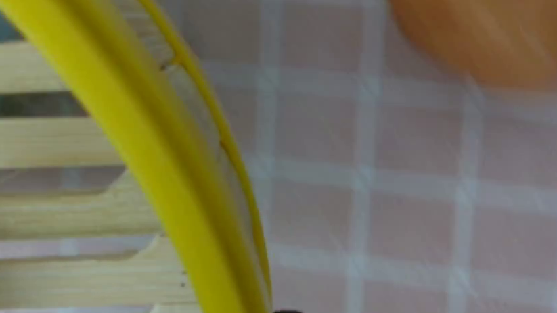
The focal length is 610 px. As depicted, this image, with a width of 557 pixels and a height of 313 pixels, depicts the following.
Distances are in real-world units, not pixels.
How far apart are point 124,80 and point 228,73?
22.9 centimetres

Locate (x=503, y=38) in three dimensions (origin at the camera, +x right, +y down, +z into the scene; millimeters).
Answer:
(82, -43, 237)

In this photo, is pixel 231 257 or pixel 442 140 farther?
pixel 442 140

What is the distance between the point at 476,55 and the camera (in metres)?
0.250

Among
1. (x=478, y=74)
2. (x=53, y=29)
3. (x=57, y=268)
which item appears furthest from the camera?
(x=478, y=74)

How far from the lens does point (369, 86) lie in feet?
0.954

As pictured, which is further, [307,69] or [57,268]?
[307,69]

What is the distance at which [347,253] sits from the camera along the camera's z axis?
0.295 metres

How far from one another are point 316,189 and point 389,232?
40 millimetres

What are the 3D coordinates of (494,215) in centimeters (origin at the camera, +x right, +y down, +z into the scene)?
(9.9, 2.8, 29.1)

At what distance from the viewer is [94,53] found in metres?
0.065

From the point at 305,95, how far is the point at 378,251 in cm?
8.2

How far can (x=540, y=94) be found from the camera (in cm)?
28.7

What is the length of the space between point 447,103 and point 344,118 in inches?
1.82

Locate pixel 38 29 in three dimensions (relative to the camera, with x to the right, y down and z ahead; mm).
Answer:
(-25, -13, 63)

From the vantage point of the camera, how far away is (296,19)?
0.291 meters

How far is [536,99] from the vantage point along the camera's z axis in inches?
11.32

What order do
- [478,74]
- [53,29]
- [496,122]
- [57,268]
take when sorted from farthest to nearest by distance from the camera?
[496,122]
[478,74]
[57,268]
[53,29]

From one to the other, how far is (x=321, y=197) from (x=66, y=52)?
23.6 cm

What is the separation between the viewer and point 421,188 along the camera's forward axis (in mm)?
292

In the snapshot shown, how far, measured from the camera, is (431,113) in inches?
11.42
